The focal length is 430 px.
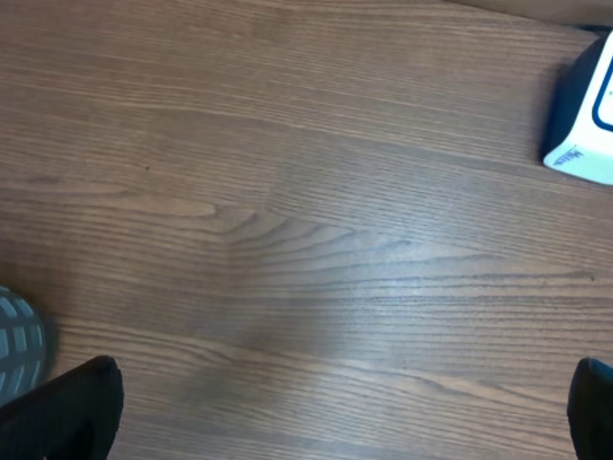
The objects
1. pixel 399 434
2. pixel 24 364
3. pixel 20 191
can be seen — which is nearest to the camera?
pixel 24 364

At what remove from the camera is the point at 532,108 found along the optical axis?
0.418 meters

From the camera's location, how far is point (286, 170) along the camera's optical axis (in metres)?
0.413

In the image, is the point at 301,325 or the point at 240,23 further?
the point at 240,23

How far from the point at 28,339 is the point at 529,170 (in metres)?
0.459

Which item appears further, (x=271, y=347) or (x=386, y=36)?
(x=386, y=36)

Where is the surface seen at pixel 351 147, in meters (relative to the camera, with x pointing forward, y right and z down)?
(0.415, 0.044, -0.080)

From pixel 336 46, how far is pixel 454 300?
0.907 feet

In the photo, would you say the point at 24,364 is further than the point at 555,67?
No

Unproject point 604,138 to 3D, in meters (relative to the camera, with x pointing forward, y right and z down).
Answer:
(0.349, 0.260, -0.080)

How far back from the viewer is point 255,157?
16.33 inches

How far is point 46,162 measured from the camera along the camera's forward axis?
16.39 inches

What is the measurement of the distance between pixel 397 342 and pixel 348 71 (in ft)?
0.880

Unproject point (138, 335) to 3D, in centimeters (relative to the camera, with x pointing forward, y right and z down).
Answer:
(39.5, -15.0, 9.5)

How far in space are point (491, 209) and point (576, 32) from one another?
0.717ft

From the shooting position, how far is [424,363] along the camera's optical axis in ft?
1.277

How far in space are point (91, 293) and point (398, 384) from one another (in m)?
0.292

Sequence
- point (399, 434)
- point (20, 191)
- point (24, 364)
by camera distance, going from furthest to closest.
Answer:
point (20, 191), point (399, 434), point (24, 364)

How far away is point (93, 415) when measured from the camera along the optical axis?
8.7 cm

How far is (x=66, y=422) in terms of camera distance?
0.079 meters

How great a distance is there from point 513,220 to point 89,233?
40.3cm

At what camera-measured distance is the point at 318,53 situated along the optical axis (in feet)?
1.402

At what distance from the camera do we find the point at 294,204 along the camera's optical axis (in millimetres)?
409
